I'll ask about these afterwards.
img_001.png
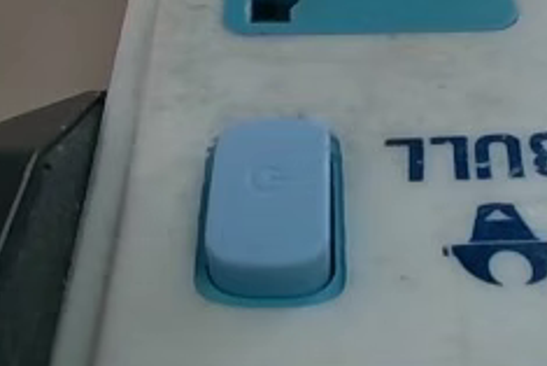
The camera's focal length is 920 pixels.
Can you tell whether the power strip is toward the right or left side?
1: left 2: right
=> 2
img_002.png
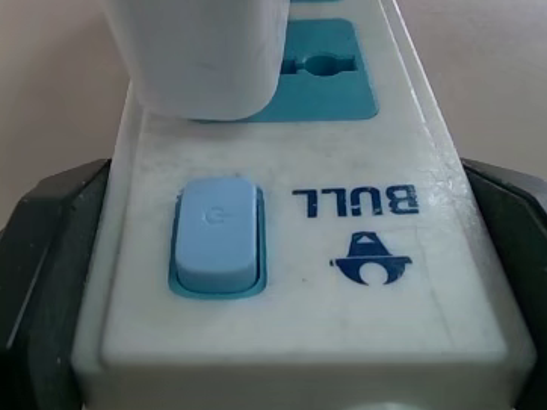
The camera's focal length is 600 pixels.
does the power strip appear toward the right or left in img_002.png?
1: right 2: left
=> 1
